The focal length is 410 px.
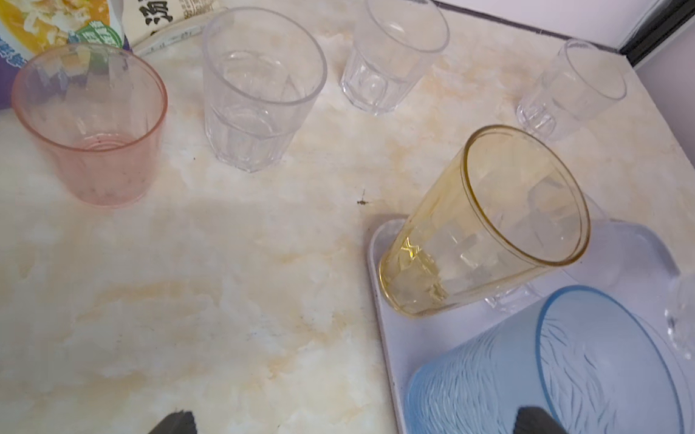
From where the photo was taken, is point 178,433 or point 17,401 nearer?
point 178,433

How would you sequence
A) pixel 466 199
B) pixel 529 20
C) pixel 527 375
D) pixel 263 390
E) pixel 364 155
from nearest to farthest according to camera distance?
pixel 527 375
pixel 466 199
pixel 263 390
pixel 364 155
pixel 529 20

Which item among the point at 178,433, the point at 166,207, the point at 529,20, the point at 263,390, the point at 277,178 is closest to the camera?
the point at 178,433

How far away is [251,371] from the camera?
267 mm

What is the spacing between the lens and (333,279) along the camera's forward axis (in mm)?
316

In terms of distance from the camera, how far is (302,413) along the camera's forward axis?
0.267 metres

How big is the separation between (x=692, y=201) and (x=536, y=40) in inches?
11.95

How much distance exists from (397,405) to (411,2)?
322 mm

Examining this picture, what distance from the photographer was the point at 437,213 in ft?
0.766

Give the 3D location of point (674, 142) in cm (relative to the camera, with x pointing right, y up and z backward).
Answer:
(50.4, 10.7, -61.6)

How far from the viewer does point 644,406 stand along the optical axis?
0.204m

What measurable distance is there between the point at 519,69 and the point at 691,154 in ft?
1.214

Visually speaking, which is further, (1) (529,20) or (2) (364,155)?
(1) (529,20)

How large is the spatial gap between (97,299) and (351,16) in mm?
378

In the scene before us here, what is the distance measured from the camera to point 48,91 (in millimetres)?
238

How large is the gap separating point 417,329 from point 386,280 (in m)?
0.046

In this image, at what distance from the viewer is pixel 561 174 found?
244mm

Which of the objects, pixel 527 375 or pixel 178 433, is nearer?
pixel 178 433

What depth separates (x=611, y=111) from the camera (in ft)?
1.931

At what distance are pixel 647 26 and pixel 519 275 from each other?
0.751 meters

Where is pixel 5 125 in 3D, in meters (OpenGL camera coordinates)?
(-0.232, 0.059, -0.279)

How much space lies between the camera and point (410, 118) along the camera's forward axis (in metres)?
0.429

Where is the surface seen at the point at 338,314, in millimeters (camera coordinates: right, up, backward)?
(-6, -67, -305)
